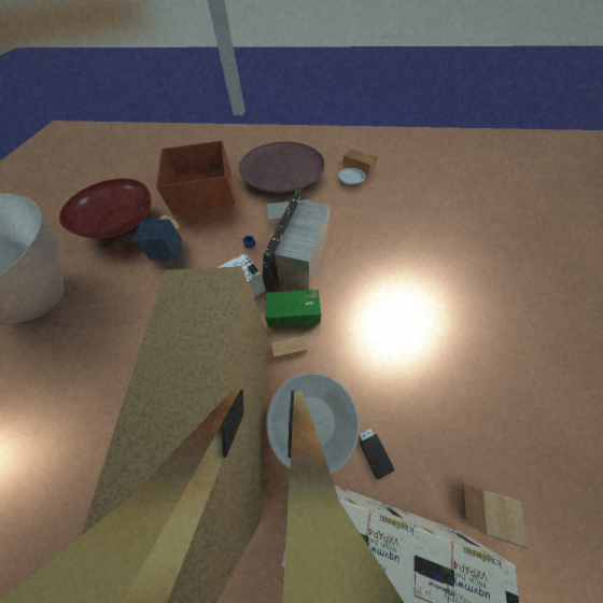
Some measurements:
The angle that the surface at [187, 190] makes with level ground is 90 deg.
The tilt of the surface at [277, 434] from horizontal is 50 deg.
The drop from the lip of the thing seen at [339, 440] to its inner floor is 0.024 metres.
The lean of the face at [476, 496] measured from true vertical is 0 deg.
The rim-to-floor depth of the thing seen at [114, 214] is 0.033 metres.
